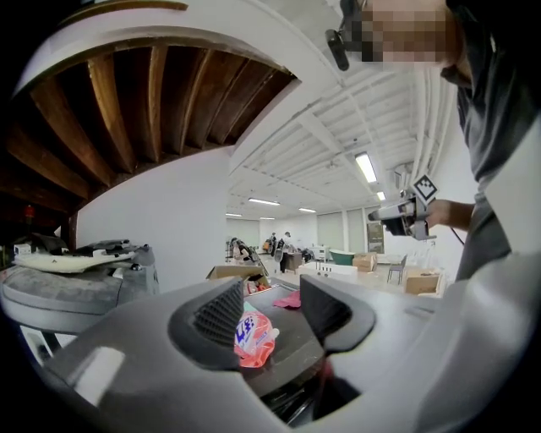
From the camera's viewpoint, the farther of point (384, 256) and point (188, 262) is point (384, 256).
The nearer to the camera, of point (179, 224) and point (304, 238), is point (179, 224).
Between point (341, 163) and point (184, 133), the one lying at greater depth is point (341, 163).
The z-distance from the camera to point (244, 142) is 1.5 meters.
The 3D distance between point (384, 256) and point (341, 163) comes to 4.5 meters.
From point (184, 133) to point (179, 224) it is 0.9 meters.
